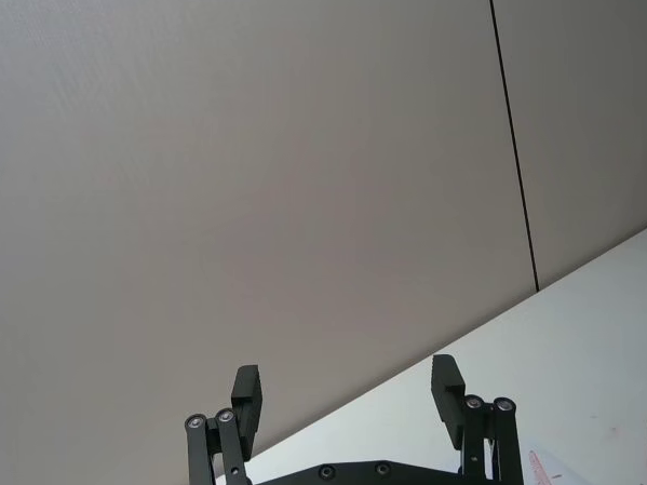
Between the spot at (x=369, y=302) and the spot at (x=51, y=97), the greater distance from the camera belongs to the spot at (x=369, y=302).
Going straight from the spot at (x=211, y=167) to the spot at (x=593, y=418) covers 15 inches.
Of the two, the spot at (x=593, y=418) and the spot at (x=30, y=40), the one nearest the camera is the spot at (x=30, y=40).
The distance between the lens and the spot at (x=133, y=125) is 12 inches.
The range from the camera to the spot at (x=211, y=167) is 14 inches.
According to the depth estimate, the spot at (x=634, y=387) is 14 inches from the camera.
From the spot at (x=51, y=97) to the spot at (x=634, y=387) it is 20 inches.
